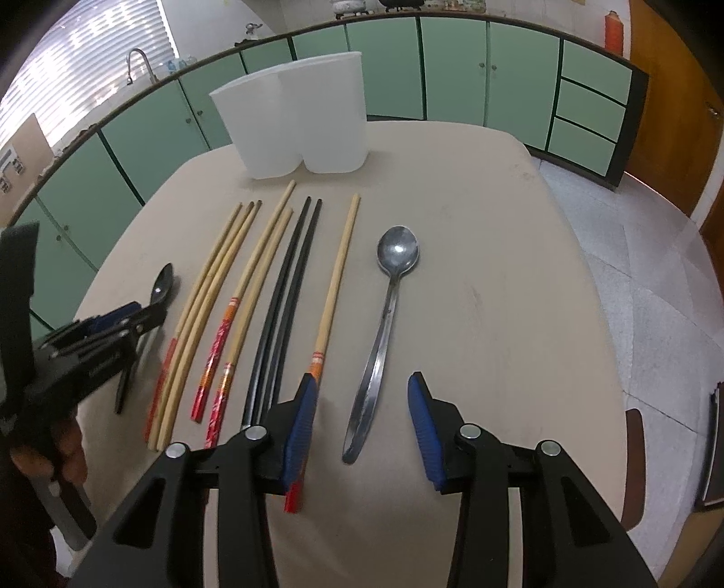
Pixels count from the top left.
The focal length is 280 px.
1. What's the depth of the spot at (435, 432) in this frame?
7.9 cm
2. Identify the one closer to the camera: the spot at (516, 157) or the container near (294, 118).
The container near (294, 118)
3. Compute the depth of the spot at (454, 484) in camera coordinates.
6.1 cm
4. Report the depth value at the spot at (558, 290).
15.3 cm
